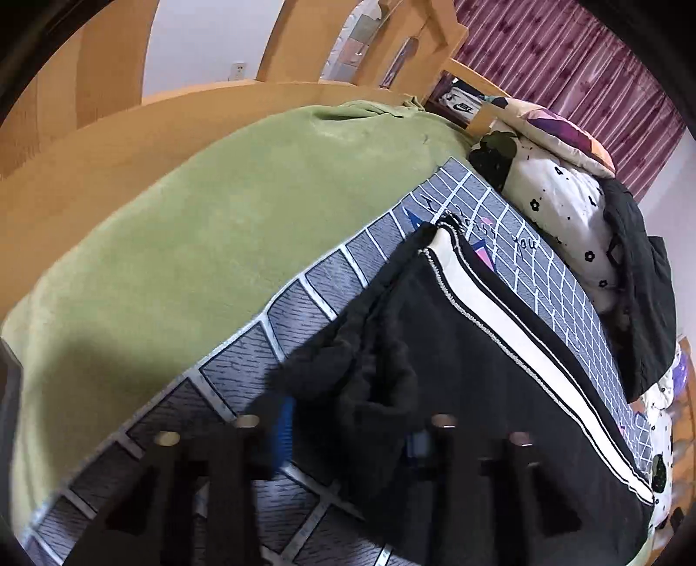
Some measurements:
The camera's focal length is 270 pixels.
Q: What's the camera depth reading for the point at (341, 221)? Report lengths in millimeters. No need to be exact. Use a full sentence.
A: The distance from the camera to the point at (341, 221) is 196 mm.
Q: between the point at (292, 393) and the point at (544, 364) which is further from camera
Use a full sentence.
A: Checking the point at (292, 393) against the point at (544, 364), the farther from the camera turns out to be the point at (544, 364).
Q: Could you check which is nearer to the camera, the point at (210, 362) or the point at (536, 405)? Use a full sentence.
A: Measured from the camera, the closer of the point at (210, 362) and the point at (536, 405) is the point at (210, 362).
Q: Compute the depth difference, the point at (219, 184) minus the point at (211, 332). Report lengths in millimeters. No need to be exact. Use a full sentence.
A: With the point at (211, 332) set to zero depth, the point at (219, 184) sits at 53 mm.
